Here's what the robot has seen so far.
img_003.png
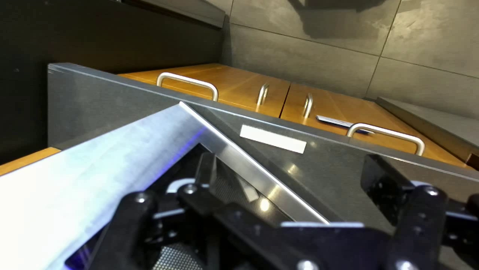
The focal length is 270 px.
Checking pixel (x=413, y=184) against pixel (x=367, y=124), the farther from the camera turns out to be pixel (x=367, y=124).
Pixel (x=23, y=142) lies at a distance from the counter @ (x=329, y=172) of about 16 inches.
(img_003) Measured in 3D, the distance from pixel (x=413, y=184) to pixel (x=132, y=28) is 22 inches.
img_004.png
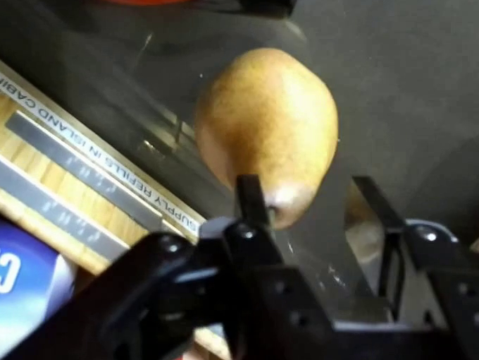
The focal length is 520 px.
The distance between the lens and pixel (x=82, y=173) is 10 inches.
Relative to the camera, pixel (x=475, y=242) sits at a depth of 13 inches.
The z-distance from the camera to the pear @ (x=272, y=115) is 7 inches.
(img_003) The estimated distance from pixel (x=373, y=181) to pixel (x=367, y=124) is 11 inches.
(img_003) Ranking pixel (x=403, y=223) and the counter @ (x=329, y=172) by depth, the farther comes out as the counter @ (x=329, y=172).
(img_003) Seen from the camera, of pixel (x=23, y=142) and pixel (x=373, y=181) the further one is pixel (x=23, y=142).
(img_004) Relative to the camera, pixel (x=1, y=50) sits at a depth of 10 inches.
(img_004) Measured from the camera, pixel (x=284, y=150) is 7 inches away.
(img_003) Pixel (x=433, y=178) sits 12 inches from the camera.
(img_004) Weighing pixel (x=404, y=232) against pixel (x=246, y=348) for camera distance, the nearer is pixel (x=246, y=348).
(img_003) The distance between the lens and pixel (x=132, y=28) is 21 inches.
